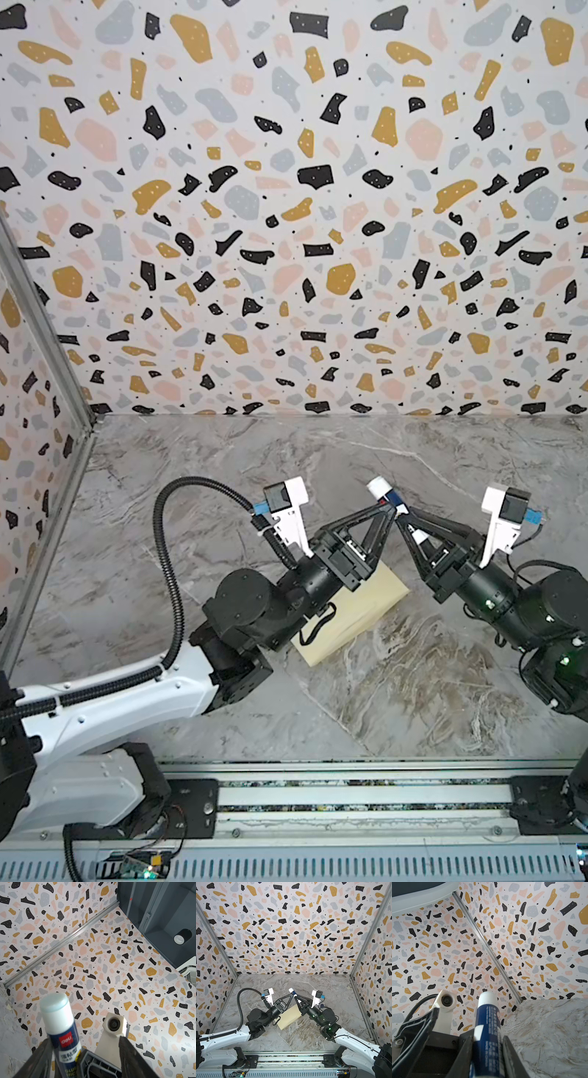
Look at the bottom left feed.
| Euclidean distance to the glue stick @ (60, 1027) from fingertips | 2.4 centimetres |
